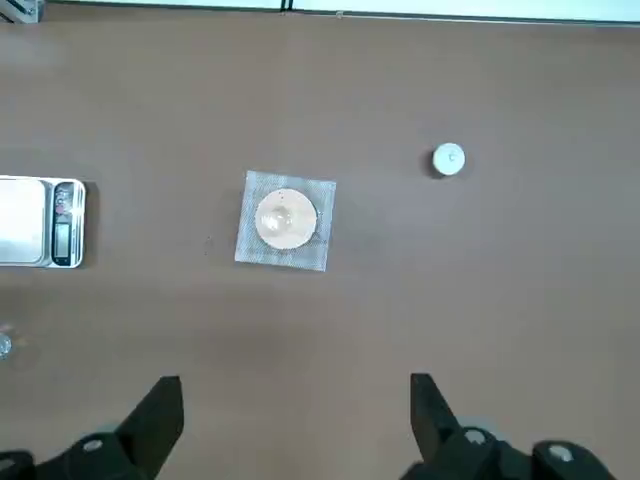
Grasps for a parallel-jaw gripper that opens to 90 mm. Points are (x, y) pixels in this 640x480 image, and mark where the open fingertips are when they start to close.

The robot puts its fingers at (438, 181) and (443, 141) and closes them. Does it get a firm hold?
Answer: Yes

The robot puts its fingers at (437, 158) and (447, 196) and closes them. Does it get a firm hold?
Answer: No

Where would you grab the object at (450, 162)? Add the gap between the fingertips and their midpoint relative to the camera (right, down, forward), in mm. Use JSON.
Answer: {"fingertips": [[433, 144], [455, 179]], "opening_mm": 71, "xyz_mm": [209, -136, 658]}

